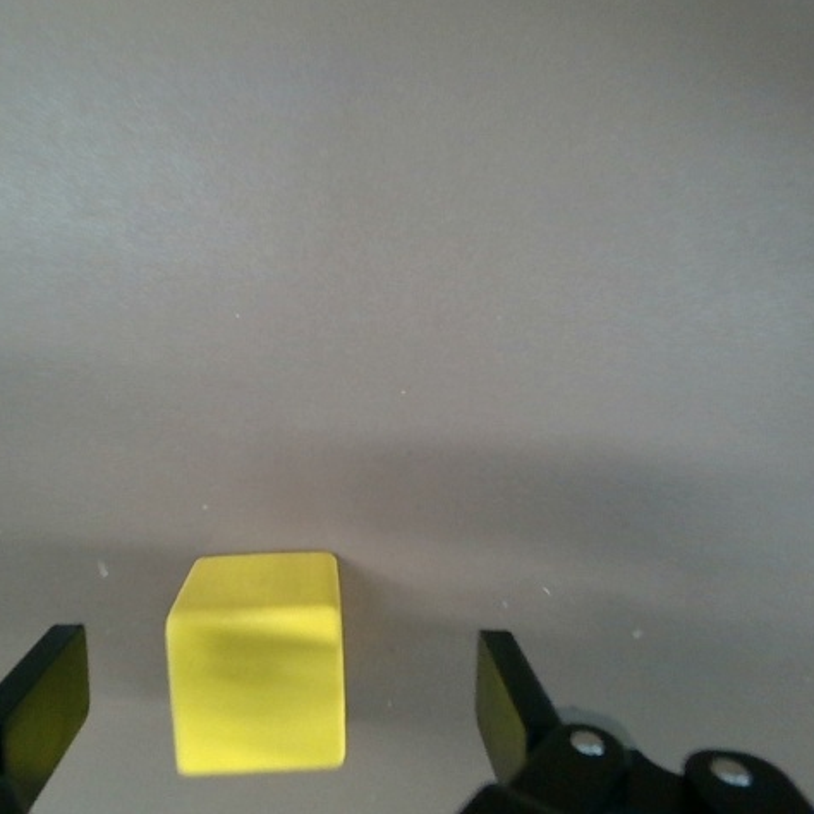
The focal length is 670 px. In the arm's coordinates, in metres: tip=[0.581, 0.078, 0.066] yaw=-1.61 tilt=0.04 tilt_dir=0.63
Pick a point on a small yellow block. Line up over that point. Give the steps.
Small yellow block: pixel (253, 620)
Going straight down, the gripper lands at: (297, 595)
Gap right in the picture ≈ -0.012 m
Gap up in the picture ≈ -0.003 m
Picture right, in the arm's axes = (cos(yaw), sin(yaw)) = (cos(-1.61), sin(-1.61)) = (-0.039, -0.999)
Picture up, in the arm's axes = (-sin(yaw), cos(yaw)) = (0.999, -0.039)
Move = gap right × picture right + gap up × picture up = -0.012 × (-0.039, -0.999) + (-0.003) × (0.999, -0.039) = (-0.003, 0.012) m
Target = tip + move = (0.581, 0.078) + (-0.003, 0.012) = (0.578, 0.090) m
Distance to move = √((-0.003)² + 0.012²) = 0.012 m
Lined up already (within 0.02 m)? 0.012 < 0.02, so yes
